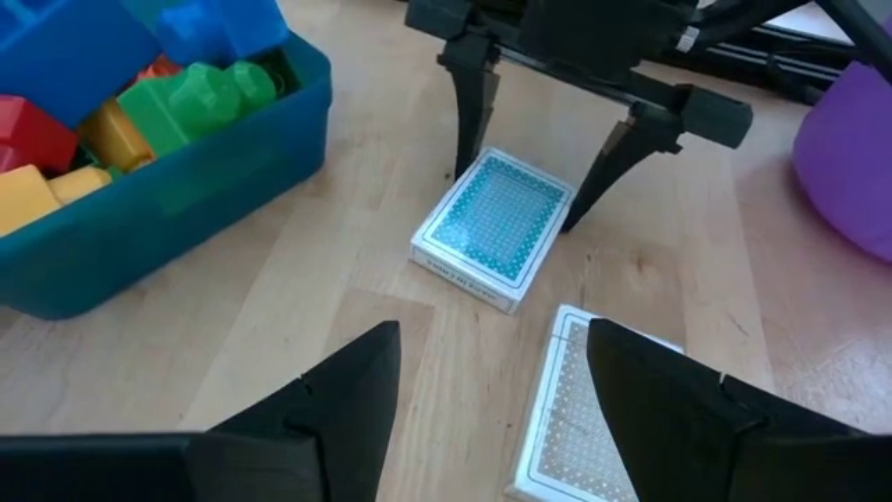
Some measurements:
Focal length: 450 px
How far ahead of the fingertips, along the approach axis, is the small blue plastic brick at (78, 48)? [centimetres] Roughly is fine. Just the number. 11
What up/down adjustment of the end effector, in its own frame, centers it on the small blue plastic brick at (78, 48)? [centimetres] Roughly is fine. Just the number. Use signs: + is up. 7
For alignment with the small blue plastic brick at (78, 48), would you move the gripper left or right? left
